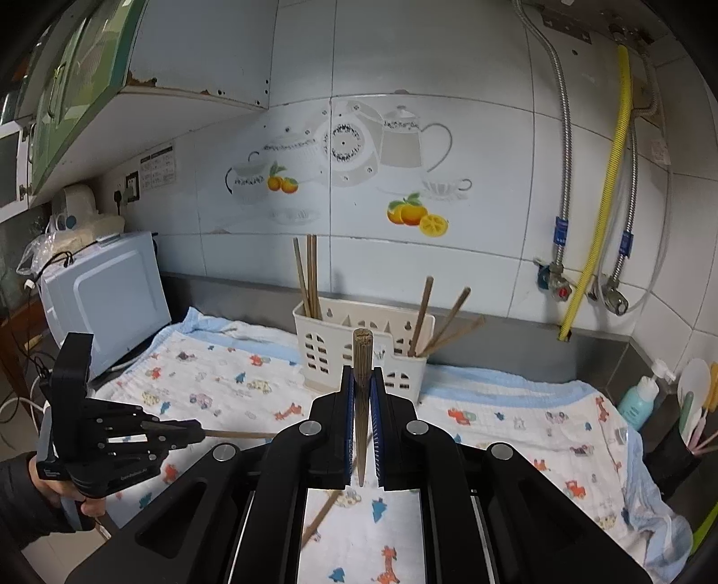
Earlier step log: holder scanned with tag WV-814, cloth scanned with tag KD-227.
How far does pixel (186, 327) lie from the point of view of this shot? (Unit: mm)
about 585 mm
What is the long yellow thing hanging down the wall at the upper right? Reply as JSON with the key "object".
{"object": "yellow corrugated hose"}
between the holder located at (340, 346) and pixel (262, 206) which is further from camera
pixel (262, 206)
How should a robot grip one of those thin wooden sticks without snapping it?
Gently, around the middle
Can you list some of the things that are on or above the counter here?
Chopsticks, slotted holder, patterned cloth, pump bottle, hoses
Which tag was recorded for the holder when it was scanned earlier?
The holder was scanned with tag WV-814.
